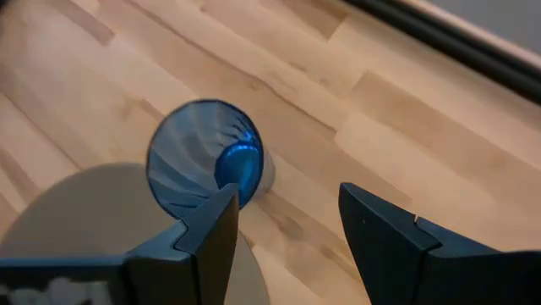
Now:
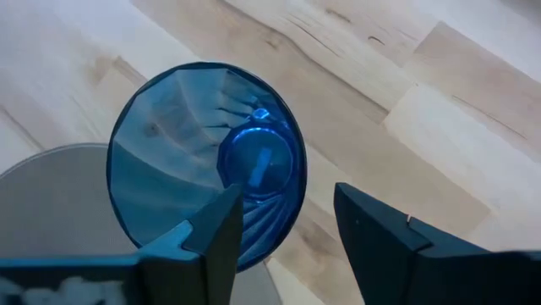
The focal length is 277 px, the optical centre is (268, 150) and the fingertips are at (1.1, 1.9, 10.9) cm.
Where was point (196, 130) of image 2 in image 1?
[201, 148]
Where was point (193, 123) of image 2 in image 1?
[199, 143]
